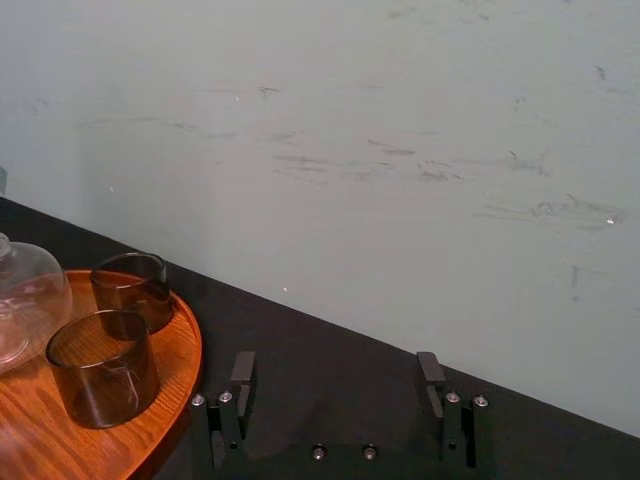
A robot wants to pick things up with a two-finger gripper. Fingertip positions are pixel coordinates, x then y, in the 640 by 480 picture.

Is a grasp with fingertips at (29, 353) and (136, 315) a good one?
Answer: No

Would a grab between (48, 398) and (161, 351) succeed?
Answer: Yes

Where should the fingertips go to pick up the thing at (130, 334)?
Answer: [[36, 385], [159, 339]]

